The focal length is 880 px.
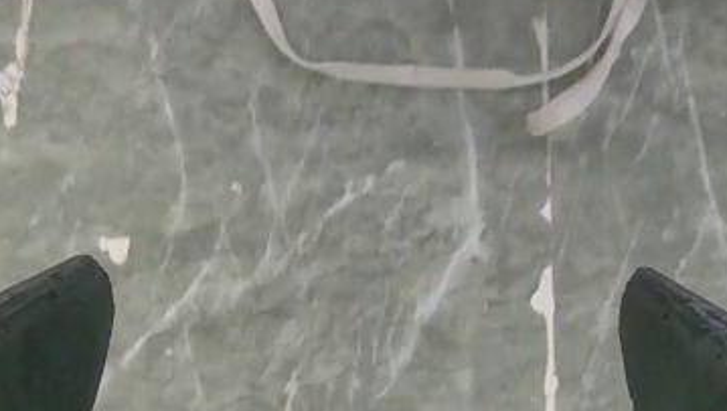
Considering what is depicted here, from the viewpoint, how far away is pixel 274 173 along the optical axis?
1.206 ft

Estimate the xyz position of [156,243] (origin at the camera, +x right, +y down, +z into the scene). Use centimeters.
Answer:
(-8.3, 1.5, 35.7)

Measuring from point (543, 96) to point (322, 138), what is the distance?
101 mm

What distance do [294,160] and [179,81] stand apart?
59mm

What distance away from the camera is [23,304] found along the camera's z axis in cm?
12.0

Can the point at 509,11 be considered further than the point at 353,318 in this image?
Yes

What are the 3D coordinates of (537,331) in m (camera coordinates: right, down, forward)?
(0.074, 0.053, 0.370)

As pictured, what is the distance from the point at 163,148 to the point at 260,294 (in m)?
0.072

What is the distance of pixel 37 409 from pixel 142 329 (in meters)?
0.233

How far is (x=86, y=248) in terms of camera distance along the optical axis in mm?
354

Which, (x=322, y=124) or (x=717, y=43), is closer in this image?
(x=322, y=124)

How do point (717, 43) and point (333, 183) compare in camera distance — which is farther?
point (717, 43)

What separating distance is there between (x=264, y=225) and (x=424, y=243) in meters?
0.067

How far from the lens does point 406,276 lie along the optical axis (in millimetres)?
367

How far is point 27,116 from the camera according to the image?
1.178 feet

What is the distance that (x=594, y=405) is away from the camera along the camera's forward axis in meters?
0.368

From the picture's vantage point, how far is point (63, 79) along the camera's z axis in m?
0.363

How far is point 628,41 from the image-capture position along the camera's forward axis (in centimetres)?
39.7

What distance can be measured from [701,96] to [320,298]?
198mm

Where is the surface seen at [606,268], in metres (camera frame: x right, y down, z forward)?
(0.106, 0.027, 0.378)

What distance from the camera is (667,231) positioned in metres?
0.384
